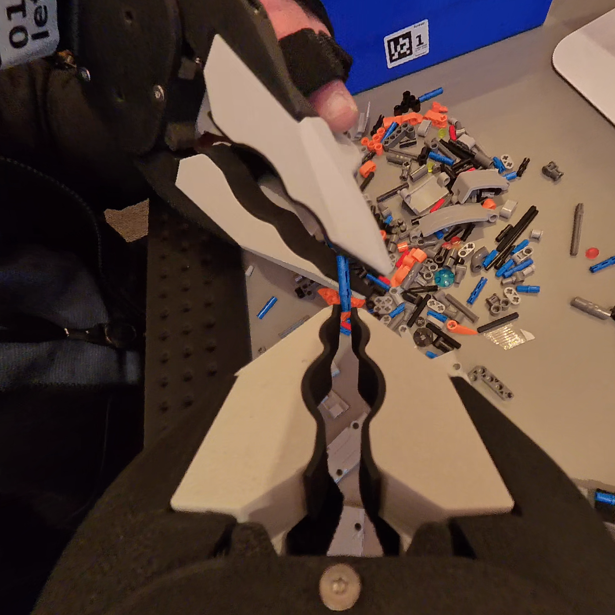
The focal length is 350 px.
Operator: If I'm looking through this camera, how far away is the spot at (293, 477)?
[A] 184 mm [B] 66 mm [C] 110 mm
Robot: [B] 66 mm
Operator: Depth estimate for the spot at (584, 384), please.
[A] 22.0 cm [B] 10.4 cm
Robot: [A] 22.0 cm
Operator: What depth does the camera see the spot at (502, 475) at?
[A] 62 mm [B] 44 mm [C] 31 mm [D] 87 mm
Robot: [A] 62 mm
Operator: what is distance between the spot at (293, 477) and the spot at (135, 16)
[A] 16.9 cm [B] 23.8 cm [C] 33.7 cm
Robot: [A] 16.9 cm
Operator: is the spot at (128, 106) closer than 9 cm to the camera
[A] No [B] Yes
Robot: [A] No
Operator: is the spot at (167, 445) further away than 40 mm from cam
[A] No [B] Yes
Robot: [B] Yes
